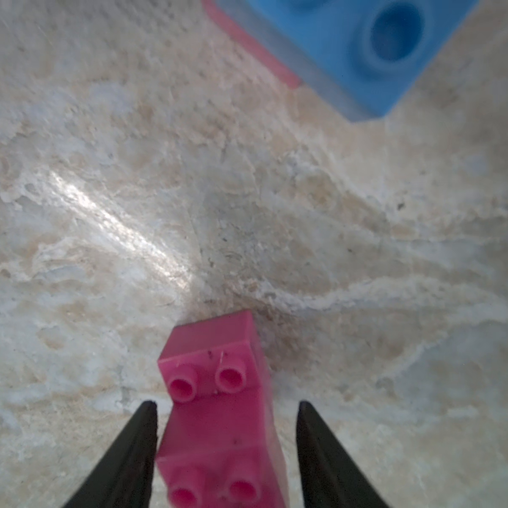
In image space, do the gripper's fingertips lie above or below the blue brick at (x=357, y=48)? below
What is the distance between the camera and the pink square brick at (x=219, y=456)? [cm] 7.7
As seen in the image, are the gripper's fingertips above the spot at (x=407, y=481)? yes
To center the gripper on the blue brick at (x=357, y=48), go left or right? right
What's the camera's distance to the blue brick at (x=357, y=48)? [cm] 4.8
